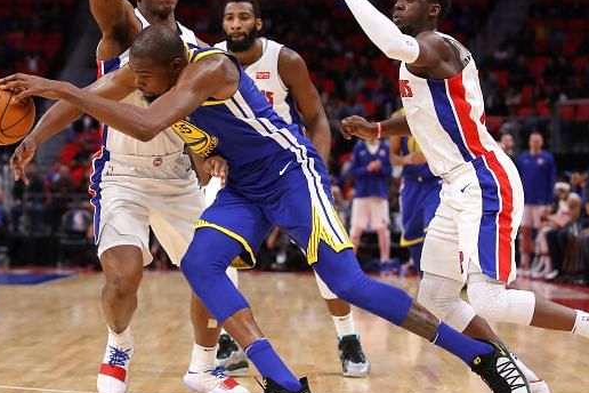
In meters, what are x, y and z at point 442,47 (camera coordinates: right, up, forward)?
(0.66, 0.66, 5.22)

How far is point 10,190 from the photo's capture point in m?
17.5

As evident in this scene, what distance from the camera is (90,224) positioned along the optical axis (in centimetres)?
1614

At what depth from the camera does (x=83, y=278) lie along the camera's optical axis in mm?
14592

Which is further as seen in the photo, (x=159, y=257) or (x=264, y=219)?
(x=159, y=257)

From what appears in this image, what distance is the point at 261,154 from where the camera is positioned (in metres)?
5.05

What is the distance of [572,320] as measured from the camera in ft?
17.0

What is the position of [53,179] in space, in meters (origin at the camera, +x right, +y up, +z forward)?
(-3.58, 0.25, 17.45)

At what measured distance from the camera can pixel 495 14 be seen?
83.1 ft

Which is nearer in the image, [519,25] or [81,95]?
[81,95]

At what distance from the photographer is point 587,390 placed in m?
5.79

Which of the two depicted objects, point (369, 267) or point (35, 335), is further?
point (369, 267)

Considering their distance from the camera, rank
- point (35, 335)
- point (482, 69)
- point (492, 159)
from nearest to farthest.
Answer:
point (492, 159)
point (35, 335)
point (482, 69)

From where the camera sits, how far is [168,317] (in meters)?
9.54

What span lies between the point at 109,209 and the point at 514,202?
1878 millimetres

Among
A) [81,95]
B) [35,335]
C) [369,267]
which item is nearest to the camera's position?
[81,95]

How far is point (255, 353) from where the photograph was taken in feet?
15.6

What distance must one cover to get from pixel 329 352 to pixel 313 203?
2577 millimetres

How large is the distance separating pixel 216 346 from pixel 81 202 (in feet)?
37.1

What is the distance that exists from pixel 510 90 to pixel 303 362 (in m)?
14.9

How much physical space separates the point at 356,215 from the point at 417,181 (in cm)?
543

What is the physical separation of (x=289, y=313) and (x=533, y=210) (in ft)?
20.3

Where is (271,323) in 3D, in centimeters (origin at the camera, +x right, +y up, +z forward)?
(-18, -97, 901)
